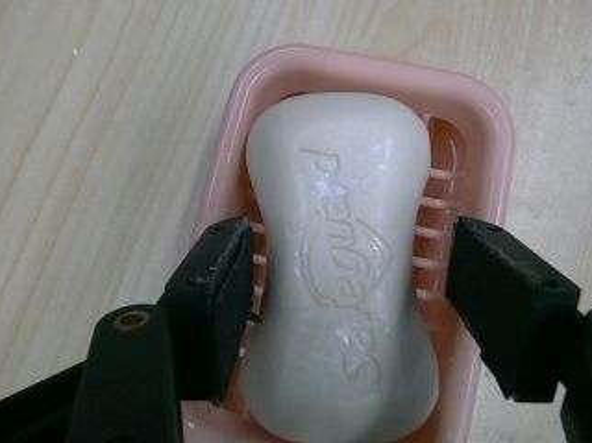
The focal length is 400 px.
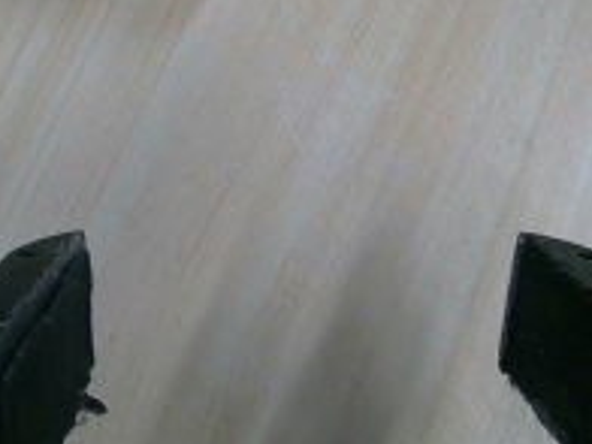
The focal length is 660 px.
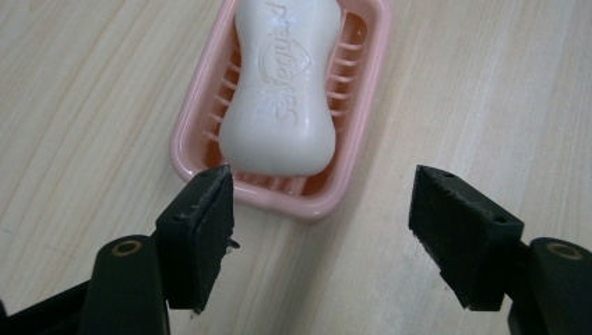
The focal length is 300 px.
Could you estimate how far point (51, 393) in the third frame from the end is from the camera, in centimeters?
6.5
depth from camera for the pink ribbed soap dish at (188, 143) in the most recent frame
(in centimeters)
14.1
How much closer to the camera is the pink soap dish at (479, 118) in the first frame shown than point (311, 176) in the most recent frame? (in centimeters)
2.8
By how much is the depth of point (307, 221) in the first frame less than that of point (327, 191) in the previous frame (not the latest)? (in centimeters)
6.4
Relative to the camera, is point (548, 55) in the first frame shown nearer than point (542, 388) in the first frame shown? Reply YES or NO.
NO
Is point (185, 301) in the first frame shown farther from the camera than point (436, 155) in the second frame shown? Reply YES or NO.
NO
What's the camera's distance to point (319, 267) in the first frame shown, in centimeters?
8.1
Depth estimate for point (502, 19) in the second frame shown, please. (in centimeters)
15.8
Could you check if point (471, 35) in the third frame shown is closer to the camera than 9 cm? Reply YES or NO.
NO
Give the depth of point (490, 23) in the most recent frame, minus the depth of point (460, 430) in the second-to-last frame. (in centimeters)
4.3
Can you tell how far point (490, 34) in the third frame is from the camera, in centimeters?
18.0
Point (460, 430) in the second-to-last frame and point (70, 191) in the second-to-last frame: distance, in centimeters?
9.8
